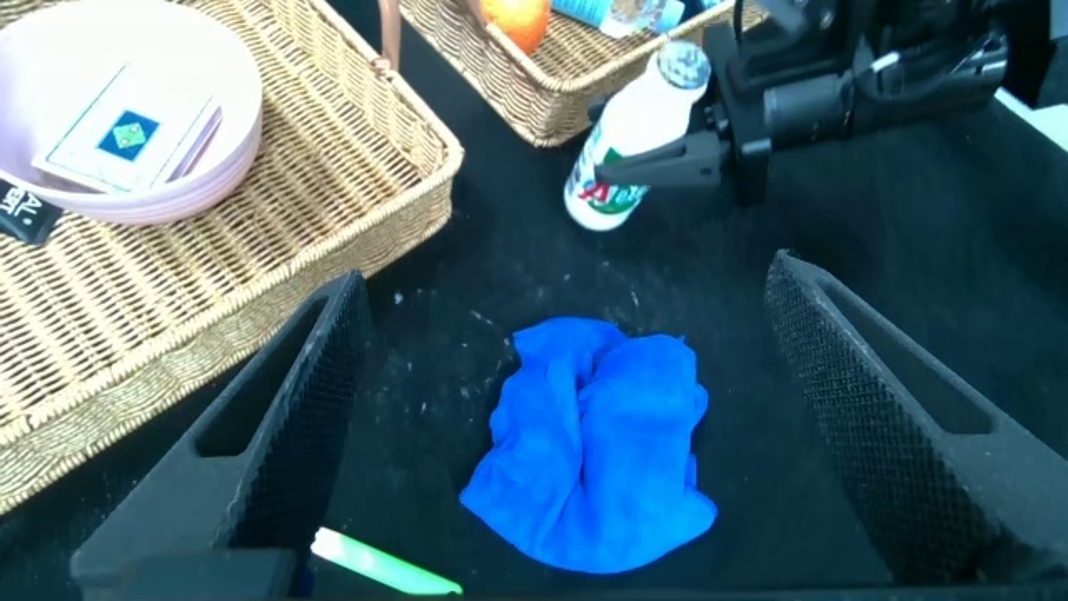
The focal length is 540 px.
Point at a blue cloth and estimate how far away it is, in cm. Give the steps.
Location: (594, 443)
Edge pixels: (491, 425), (697, 470)
Apparent size = √((697 - 491)² + (470 - 425)²) = 211 px
Physical size ≈ 12.9 cm
Distance from the camera = focal length × physical size / apparent size = 540 × 12.9 / 211 = 33.0 cm
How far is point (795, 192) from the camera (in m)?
0.501
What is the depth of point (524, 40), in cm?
44.5
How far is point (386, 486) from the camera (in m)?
0.323
